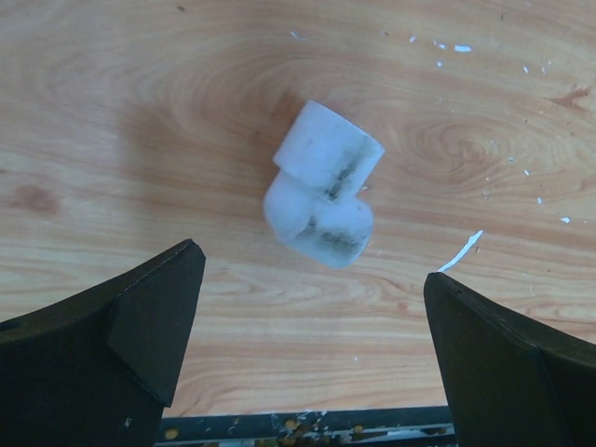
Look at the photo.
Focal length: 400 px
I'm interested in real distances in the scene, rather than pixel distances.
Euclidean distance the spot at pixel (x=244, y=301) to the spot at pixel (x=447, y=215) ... 4.6 in
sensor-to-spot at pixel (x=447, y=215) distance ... 8.4 in
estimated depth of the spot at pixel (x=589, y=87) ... 8.2 in
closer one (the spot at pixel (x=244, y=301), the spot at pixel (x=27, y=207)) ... the spot at pixel (x=27, y=207)
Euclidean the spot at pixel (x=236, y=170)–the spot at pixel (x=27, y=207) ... 3.4 in
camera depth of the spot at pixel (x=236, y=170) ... 7.1 in
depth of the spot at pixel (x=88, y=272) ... 7.1 in
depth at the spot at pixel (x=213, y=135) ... 6.8 in
